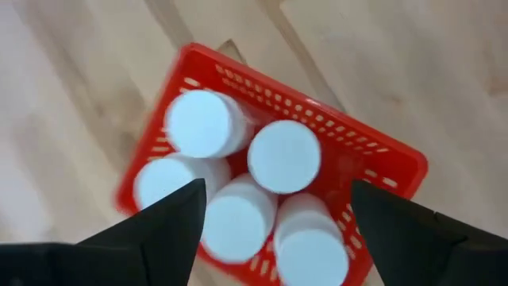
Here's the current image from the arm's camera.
### To centre the red basket located at [363, 155] in a zoomed-in view, which direction should the image itself be dragged, left or right?
a. right
b. left
b

### Which way should the camera pan to push the red basket located at [363, 155] further from the centre of the view, left or right?
a. right
b. left
b

